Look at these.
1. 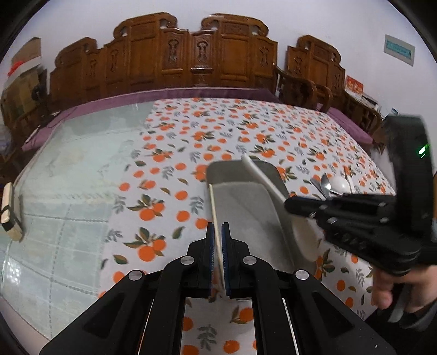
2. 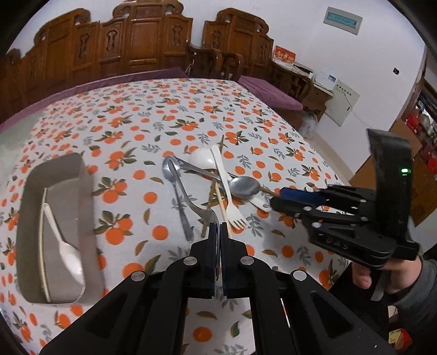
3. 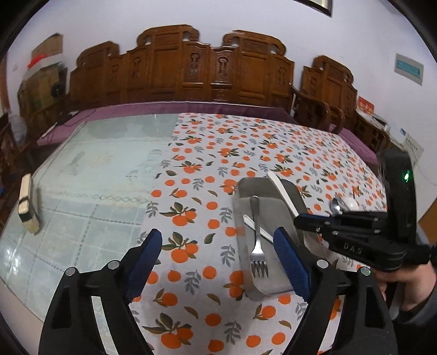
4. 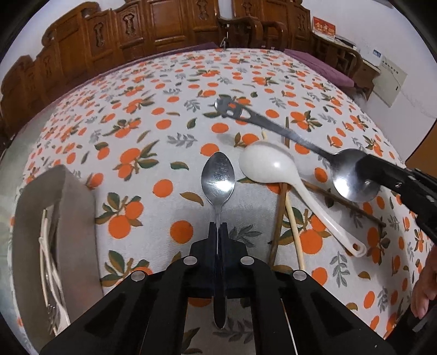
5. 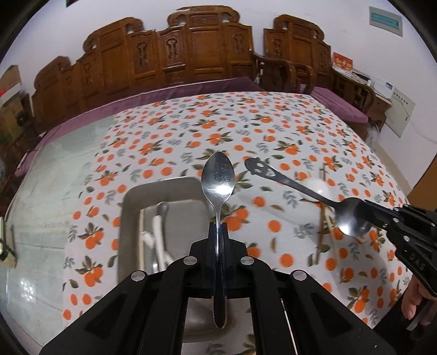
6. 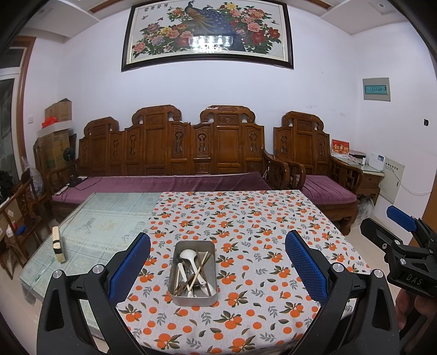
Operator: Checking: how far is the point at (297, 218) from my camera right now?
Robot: 70.9 cm
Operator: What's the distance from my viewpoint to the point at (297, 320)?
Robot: 28.3 cm
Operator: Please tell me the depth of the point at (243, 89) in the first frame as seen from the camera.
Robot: 110.3 cm
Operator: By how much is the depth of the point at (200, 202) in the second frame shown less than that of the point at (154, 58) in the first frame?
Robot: 67.7 cm
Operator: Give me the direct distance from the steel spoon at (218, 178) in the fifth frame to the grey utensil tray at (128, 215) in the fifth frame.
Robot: 15.9 cm
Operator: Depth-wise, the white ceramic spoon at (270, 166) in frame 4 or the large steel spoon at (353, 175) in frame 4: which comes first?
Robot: the large steel spoon
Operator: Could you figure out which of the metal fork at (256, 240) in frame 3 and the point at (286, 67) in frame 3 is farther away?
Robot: the point at (286, 67) in frame 3
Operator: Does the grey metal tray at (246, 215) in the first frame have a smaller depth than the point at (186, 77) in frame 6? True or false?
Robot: true
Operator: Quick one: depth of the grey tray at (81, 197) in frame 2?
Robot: 16.0 cm
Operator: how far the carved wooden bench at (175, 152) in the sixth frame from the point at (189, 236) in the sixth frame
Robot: 110.6 cm
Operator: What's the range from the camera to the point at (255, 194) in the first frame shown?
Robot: 30.2 cm
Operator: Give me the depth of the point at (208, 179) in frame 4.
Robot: 14.4 cm
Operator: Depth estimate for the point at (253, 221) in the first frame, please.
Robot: 26.3 cm
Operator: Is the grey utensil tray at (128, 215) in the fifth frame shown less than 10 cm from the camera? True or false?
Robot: false
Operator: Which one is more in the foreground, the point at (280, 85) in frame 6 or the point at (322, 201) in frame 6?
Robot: the point at (322, 201) in frame 6
